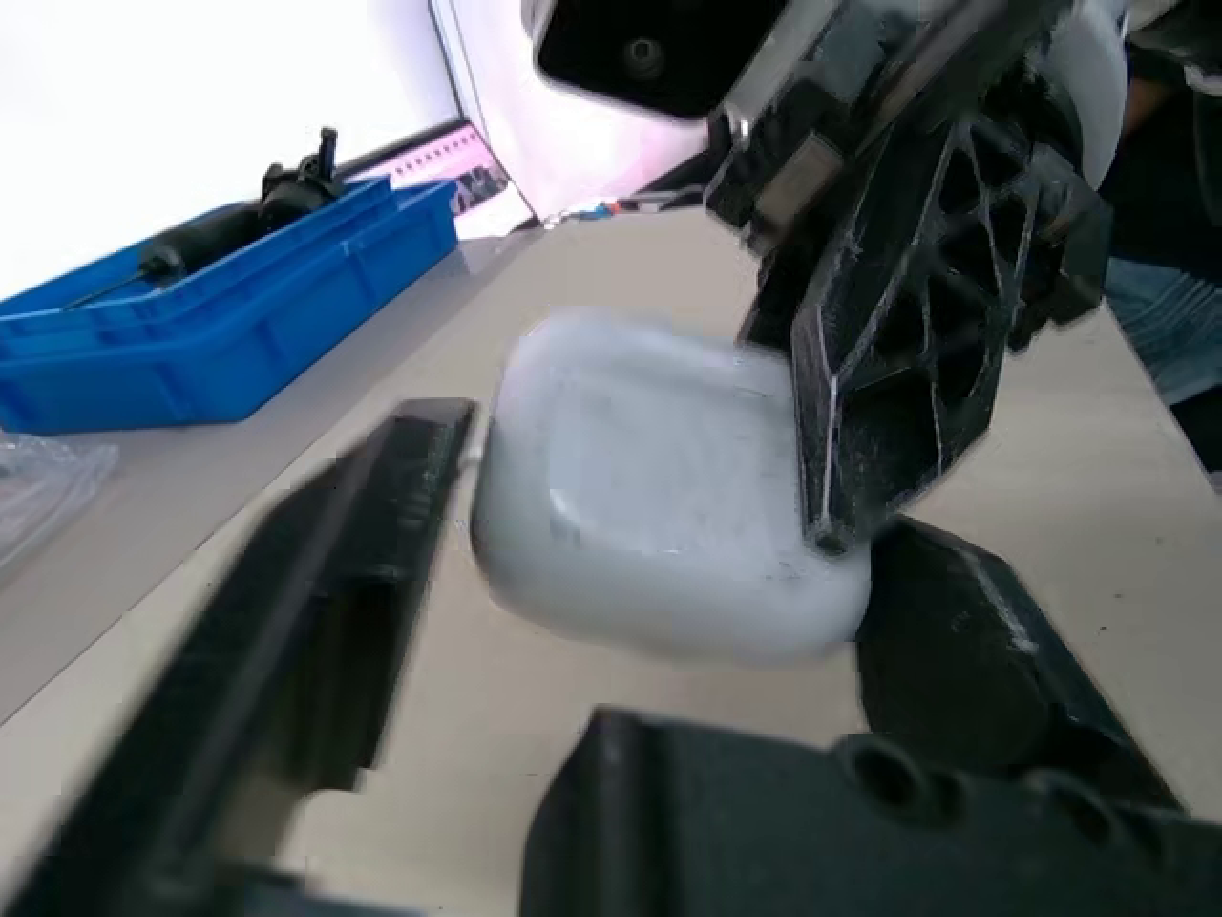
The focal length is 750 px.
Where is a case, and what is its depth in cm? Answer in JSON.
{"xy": [657, 497], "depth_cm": 8.4}
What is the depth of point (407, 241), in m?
0.630
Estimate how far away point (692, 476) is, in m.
0.087
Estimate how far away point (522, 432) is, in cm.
8.6
